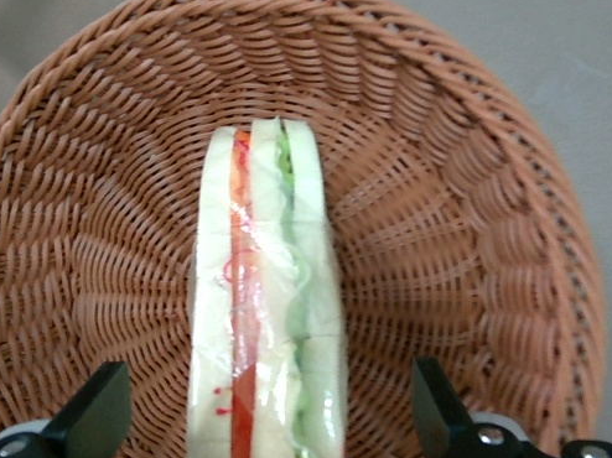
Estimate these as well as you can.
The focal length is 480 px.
Along the horizontal axis of the image, is the sandwich left or right of the basket seen at (66, 232)?
=> Right.
Camera-relative depth: does the basket seen at (66, 232) move closer or farther to get to the sandwich?
=> Closer.
Say whether the sandwich appears up or down from the basket seen at (66, 232) in the image.
=> Down.
